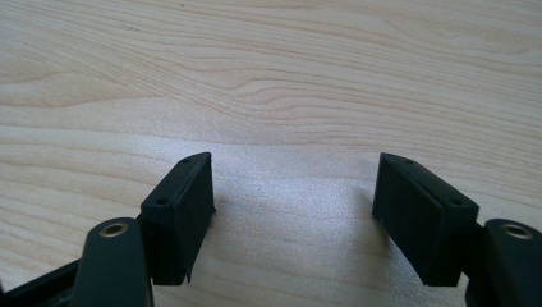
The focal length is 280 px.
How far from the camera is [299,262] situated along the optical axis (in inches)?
3.76

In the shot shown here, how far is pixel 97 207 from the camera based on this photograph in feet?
0.346

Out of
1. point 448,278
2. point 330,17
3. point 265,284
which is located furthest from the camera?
point 330,17

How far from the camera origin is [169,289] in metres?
0.090

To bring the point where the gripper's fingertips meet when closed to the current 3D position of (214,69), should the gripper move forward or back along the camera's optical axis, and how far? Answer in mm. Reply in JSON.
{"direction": "forward", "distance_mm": 31}

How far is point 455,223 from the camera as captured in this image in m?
0.057

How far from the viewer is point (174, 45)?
0.153 m

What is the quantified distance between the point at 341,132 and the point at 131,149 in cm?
9.2

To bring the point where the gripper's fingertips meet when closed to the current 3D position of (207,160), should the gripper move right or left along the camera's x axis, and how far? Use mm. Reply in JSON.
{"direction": "left", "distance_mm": 28}

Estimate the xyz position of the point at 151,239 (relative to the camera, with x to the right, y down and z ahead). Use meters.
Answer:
(-0.028, 0.020, 0.064)

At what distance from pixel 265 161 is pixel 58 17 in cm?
16.0

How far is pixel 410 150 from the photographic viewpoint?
0.389 ft

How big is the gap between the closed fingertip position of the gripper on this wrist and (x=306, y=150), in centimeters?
1.2

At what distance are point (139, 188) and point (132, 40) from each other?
0.307ft

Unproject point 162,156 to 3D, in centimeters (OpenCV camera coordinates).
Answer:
(-4.5, 0.1, 11.7)

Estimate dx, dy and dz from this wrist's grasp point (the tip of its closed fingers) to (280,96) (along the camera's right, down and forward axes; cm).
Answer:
(-0.4, -3.4, 2.1)

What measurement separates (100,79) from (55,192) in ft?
0.200

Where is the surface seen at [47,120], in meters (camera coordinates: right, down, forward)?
(-0.102, -0.015, 0.126)

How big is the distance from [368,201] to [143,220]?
0.080 meters

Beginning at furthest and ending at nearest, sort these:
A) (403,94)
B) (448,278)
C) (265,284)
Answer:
(403,94) > (265,284) > (448,278)

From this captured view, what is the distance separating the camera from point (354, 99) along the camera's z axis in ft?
0.436

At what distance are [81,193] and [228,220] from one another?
60mm

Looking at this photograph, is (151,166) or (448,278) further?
(151,166)

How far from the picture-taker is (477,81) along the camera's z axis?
0.139 m

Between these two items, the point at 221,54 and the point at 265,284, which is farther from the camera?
the point at 221,54

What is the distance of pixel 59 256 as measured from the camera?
96 mm

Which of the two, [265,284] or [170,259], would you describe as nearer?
[170,259]
